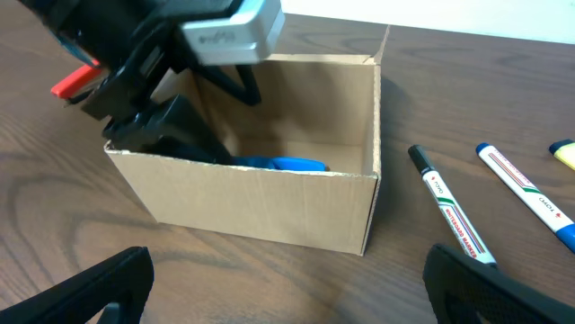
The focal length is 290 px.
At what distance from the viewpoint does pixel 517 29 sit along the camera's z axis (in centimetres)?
46.7

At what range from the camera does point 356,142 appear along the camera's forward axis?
316 millimetres

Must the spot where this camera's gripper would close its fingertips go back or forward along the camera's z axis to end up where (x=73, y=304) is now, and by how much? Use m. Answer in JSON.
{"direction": "back", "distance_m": 0.031}

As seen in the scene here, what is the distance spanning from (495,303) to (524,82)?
0.440 metres

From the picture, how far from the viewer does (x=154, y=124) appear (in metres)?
0.157

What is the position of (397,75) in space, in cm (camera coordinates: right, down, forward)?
(16.4, -12.4, 42.2)

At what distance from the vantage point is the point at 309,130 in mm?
316

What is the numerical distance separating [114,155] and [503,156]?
339mm

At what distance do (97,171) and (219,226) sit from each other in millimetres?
183

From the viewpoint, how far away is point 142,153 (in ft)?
0.653

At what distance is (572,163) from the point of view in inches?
10.72

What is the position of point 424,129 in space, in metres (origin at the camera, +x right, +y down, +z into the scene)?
(0.161, -0.037, 0.336)

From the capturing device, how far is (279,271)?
0.232 meters

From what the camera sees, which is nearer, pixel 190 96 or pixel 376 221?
pixel 376 221

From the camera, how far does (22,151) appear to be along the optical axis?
369mm

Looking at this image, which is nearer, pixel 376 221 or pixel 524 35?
pixel 376 221

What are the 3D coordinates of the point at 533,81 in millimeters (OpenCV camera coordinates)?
(329, -105, 382)

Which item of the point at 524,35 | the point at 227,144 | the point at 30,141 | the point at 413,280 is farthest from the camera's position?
the point at 524,35

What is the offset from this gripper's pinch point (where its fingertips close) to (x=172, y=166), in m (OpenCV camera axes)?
(-0.075, -0.031, 0.102)

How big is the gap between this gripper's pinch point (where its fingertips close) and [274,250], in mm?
155

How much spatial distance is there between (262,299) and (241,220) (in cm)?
6.1

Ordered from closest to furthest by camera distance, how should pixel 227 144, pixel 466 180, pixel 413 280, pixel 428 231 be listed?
pixel 413 280 → pixel 428 231 → pixel 466 180 → pixel 227 144

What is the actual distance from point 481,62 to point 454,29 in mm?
122

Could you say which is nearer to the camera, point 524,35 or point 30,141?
point 30,141

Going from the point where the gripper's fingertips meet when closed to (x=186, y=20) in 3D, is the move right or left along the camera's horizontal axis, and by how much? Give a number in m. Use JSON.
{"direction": "left", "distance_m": 0.050}

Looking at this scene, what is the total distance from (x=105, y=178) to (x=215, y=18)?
0.856ft

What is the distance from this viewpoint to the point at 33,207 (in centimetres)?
30.1
